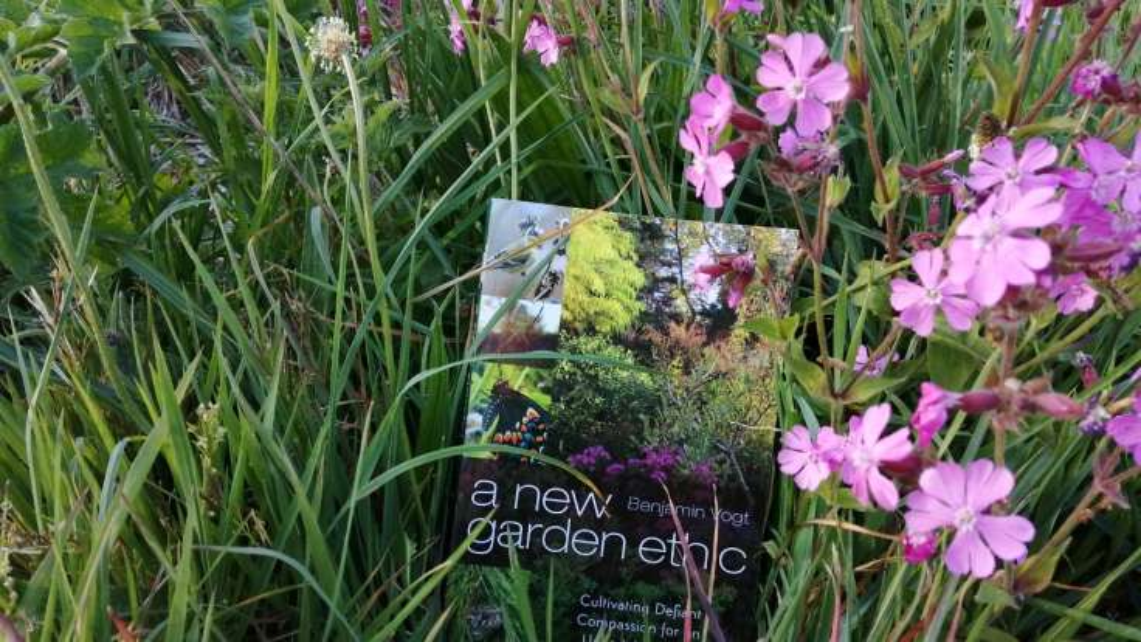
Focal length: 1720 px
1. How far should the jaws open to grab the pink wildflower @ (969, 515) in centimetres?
Something like 2.6 cm.
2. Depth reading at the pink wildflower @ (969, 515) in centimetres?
It's roughly 34.1 cm from the lens.
